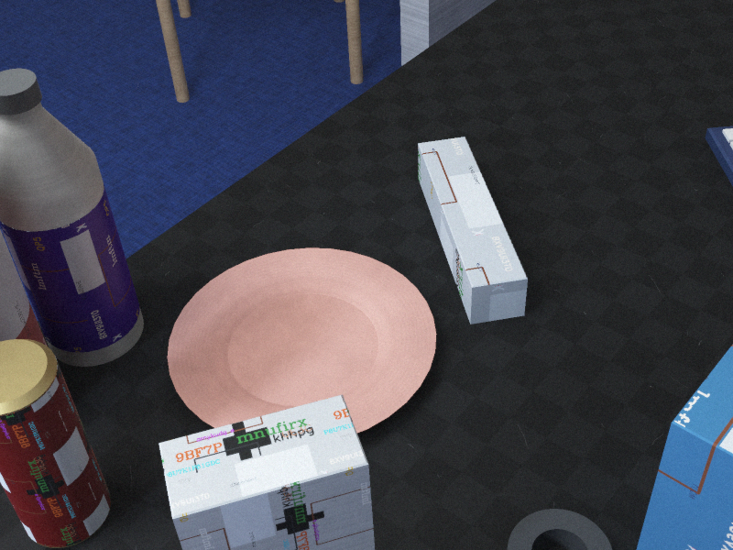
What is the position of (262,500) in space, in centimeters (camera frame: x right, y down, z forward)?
(-4.4, 9.6, 40.8)

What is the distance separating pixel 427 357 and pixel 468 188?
0.16m

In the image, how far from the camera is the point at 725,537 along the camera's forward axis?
0.43 m

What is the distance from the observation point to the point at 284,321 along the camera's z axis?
70.2cm

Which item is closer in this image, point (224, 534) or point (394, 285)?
point (224, 534)

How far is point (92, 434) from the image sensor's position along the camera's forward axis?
0.64m

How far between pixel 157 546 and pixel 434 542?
166 millimetres

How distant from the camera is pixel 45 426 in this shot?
19.95 inches

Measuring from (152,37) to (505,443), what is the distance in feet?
6.22

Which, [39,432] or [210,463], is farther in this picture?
[39,432]

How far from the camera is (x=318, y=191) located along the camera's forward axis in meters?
0.82

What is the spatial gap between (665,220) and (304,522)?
46.1 cm

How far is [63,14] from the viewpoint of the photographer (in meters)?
2.39

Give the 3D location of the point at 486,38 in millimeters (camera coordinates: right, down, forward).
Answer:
(124, -245, 992)

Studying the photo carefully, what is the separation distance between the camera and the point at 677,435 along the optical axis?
1.365 feet

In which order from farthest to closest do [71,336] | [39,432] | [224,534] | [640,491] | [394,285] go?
1. [394,285]
2. [71,336]
3. [640,491]
4. [39,432]
5. [224,534]

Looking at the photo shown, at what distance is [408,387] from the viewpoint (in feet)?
2.10

